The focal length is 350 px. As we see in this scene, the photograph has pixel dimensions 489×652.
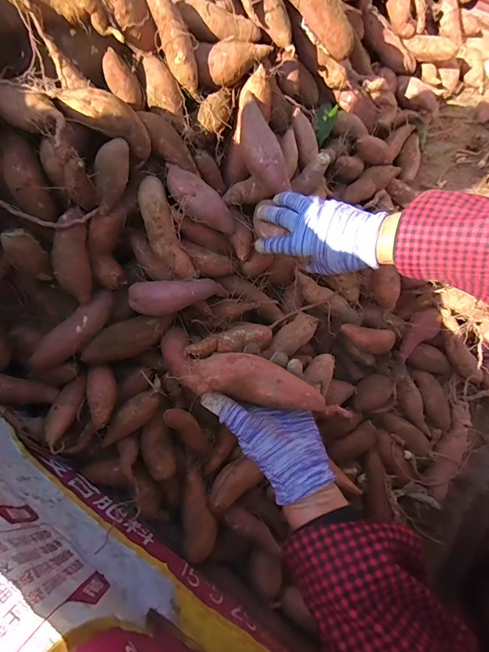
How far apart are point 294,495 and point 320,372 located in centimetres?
19.8

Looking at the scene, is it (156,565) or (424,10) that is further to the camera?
(424,10)

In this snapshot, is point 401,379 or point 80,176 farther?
point 401,379

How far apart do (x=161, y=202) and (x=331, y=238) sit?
212 millimetres

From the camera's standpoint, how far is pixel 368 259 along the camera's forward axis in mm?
399

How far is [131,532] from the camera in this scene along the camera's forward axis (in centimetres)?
41.0

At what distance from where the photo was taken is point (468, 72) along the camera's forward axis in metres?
0.747

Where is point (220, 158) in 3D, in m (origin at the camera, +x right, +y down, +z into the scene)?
(-0.034, -0.238, 0.492)

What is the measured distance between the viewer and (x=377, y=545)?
275 millimetres

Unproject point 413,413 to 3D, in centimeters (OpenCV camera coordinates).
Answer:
(25.9, 13.4, 52.8)

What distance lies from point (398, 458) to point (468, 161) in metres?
0.615

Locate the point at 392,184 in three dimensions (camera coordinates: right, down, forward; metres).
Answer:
(0.274, -0.262, 0.642)

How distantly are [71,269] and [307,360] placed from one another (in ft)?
1.111

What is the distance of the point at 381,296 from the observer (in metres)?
0.533

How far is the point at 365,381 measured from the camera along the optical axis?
1.736ft

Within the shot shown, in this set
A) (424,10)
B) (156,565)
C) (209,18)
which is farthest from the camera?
(424,10)

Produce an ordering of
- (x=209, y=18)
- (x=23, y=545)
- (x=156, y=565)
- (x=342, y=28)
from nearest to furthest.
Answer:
(x=23, y=545) → (x=156, y=565) → (x=209, y=18) → (x=342, y=28)

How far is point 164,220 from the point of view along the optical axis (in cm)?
43.5

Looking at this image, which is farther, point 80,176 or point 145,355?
point 145,355

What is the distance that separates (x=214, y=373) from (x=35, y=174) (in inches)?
12.23

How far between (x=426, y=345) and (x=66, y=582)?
0.533 metres

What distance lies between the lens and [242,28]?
0.445 metres

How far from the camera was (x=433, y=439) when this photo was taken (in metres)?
0.527
